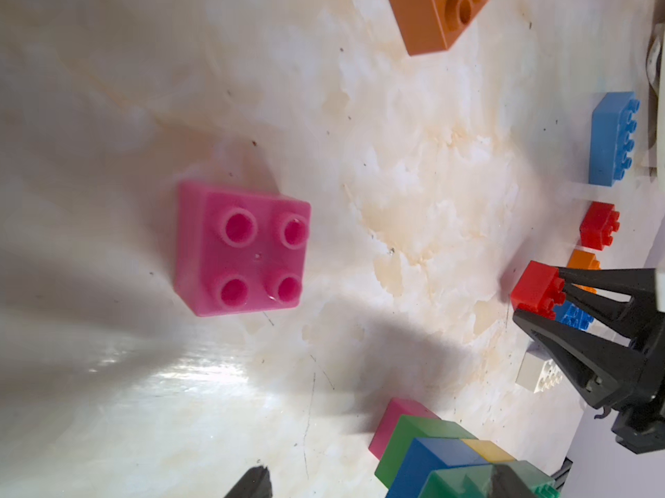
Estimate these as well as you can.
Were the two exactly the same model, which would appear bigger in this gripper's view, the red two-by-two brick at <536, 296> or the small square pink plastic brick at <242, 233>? The small square pink plastic brick.
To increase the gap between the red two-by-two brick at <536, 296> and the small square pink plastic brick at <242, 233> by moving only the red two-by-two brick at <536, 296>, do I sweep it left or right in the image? Right.
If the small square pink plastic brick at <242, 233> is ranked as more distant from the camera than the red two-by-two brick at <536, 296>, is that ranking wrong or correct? Wrong.
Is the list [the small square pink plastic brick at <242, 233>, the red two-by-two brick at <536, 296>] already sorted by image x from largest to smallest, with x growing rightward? No.
